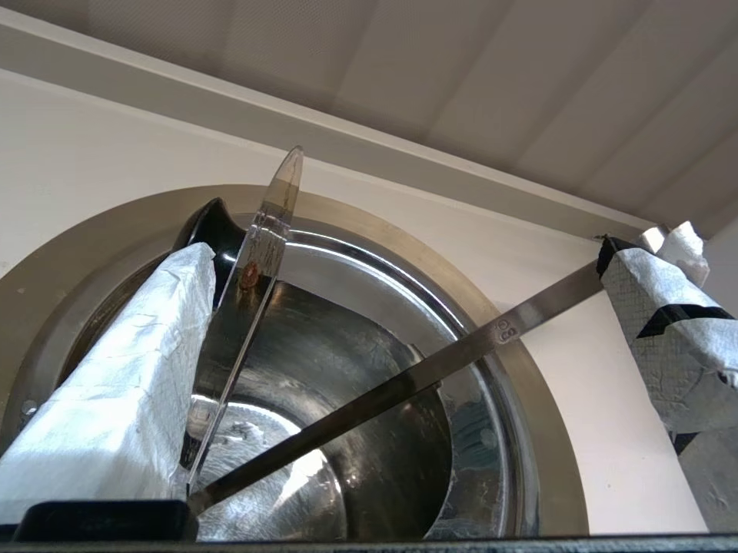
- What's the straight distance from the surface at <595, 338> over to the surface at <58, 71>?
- 38.6 cm
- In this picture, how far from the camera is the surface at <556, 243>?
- 40.9 cm
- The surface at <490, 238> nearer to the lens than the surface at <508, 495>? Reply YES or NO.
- NO
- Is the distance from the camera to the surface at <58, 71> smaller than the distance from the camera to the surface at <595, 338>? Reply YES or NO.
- YES
